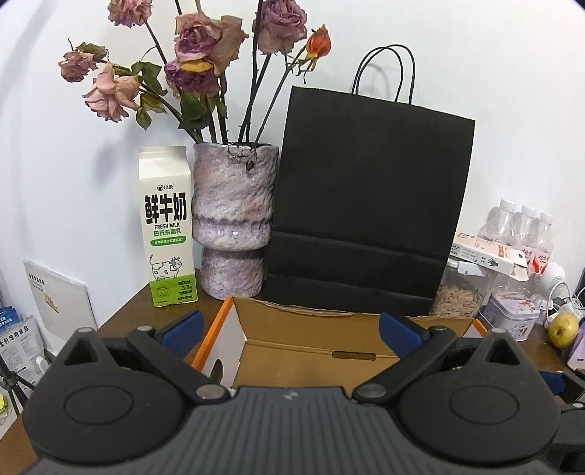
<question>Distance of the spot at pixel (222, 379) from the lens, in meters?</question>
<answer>0.242 meters</answer>
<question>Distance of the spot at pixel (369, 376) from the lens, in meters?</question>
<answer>0.293 meters</answer>
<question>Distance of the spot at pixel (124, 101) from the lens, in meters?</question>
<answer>0.245 meters</answer>
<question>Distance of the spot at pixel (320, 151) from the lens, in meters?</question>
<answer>0.338 meters</answer>
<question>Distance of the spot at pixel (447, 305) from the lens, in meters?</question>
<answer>0.380 meters</answer>
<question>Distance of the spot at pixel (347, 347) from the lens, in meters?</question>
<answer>0.325 meters</answer>
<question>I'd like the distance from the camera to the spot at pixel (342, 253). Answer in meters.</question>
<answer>0.371 meters</answer>
